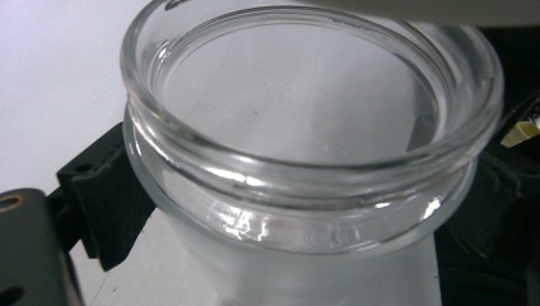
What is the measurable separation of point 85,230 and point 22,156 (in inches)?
7.68

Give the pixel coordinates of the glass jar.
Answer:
[306, 167]

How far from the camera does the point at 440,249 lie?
0.188 metres

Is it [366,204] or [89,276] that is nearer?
[366,204]

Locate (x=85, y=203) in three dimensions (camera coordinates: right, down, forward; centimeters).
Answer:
(-4.5, 1.2, 6.7)

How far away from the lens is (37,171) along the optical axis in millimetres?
201

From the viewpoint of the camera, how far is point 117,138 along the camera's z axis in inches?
3.14

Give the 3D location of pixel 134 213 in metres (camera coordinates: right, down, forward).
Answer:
(-0.040, 0.018, 0.081)

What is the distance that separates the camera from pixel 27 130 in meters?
0.221

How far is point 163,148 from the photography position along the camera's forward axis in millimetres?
73

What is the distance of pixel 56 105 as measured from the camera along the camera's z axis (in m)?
0.238

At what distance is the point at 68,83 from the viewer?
0.833 feet

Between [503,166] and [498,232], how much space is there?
17 millimetres

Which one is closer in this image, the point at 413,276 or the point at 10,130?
the point at 413,276

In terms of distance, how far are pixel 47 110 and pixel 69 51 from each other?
0.270ft

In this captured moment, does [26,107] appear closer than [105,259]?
No

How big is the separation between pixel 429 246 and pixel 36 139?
0.305 metres

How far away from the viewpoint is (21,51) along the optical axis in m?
0.274
